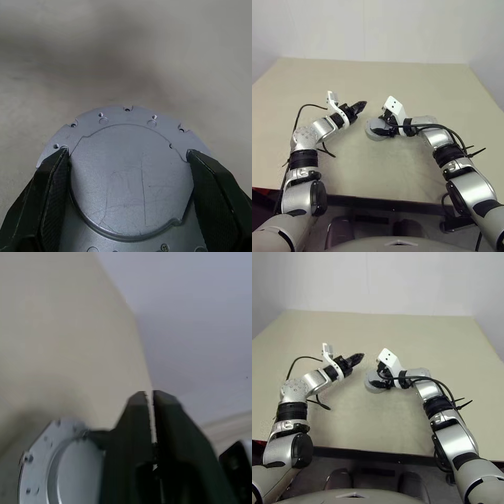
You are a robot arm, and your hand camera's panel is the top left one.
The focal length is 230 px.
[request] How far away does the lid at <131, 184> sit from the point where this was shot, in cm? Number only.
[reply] 9.6
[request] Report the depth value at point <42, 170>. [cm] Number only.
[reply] 8.0
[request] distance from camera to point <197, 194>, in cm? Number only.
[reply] 9.3
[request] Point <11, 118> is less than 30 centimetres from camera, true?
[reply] yep
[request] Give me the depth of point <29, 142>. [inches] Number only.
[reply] 4.9
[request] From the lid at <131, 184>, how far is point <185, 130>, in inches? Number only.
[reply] 1.6
